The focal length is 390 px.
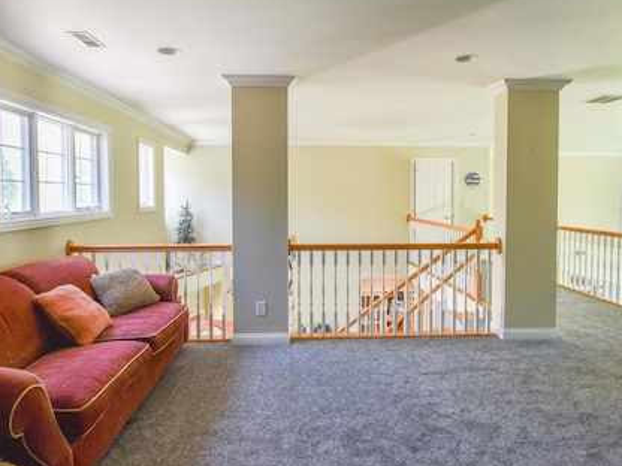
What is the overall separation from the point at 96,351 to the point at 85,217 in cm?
207

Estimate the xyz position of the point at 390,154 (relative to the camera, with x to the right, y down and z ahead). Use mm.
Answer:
(1526, -1518, 7594)

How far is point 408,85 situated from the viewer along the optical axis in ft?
12.5

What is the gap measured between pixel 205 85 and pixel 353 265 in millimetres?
4515

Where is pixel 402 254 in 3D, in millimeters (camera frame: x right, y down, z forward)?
(1728, 402, 7518)

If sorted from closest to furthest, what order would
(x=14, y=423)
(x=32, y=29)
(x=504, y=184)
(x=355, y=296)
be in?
(x=14, y=423)
(x=32, y=29)
(x=504, y=184)
(x=355, y=296)

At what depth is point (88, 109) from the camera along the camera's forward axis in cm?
388

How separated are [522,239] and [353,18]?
2641mm

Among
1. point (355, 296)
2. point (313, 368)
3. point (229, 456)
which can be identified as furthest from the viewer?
point (355, 296)

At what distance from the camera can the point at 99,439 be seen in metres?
1.93

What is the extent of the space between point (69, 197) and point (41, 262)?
41.1 inches

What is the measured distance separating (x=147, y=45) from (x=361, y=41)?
1515 mm

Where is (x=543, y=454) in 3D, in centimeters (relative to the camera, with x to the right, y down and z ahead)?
(122, 116, 213)

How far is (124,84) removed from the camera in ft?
12.1

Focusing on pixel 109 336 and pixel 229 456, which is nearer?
pixel 229 456

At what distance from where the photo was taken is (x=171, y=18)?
2345 mm

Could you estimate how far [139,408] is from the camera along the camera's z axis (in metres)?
2.53

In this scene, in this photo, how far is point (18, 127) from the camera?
10.2 feet

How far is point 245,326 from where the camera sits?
3.64 m

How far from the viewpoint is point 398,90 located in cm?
396

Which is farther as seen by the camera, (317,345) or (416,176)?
(416,176)

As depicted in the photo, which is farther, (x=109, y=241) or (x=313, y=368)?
(x=109, y=241)

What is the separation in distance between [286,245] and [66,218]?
203 cm
